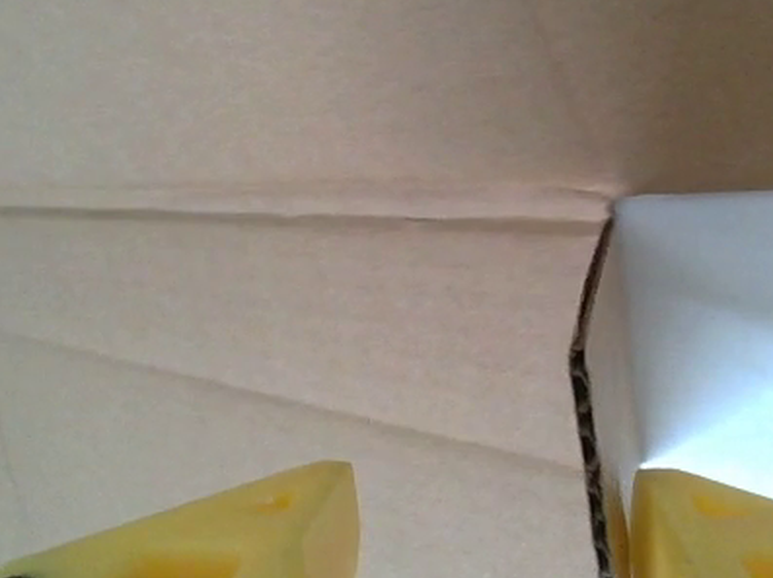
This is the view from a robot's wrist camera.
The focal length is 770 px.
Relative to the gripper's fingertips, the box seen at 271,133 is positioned 5 cm to the left, 2 cm up and 8 cm forward.
